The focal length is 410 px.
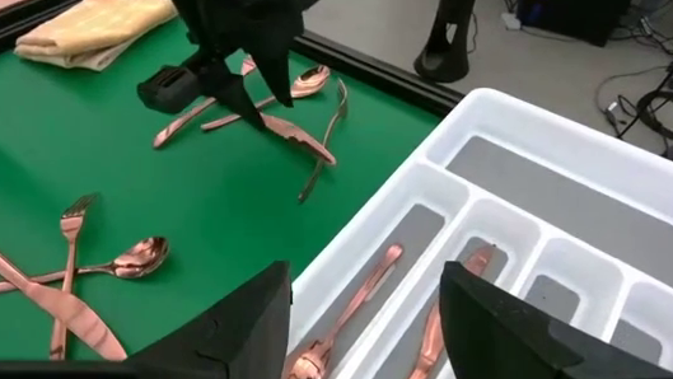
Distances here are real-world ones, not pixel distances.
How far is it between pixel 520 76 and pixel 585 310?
1.896 meters

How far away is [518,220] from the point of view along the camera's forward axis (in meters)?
0.327

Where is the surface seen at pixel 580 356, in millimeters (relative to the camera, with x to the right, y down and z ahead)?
(36, 25, 61)

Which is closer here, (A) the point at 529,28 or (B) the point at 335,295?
(B) the point at 335,295

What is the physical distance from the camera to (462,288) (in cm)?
8.9

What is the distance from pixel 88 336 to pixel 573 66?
2300 millimetres

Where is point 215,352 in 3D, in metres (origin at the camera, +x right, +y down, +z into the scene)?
(-0.018, 0.024, 0.058)

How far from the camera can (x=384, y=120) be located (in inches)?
18.12

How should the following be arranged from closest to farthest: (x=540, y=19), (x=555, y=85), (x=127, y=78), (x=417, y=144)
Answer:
(x=417, y=144)
(x=127, y=78)
(x=555, y=85)
(x=540, y=19)

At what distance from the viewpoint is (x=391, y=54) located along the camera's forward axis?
2067 mm

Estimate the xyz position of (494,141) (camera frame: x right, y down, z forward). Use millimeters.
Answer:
(162, -49, 429)

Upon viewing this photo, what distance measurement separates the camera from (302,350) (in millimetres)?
286

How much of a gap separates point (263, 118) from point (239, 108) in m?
0.069

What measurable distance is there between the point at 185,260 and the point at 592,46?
2440 millimetres

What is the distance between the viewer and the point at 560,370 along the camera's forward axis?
58mm

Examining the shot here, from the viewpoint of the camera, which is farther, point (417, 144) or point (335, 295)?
point (417, 144)

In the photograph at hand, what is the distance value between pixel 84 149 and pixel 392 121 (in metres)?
0.330

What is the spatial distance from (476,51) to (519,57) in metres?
0.211

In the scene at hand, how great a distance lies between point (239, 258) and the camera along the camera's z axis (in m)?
0.348

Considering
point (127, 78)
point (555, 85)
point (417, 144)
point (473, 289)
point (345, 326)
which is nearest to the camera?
point (473, 289)

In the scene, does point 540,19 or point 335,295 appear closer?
point 335,295

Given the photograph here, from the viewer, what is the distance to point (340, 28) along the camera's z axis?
2206 millimetres

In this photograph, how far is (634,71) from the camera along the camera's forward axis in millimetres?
2004
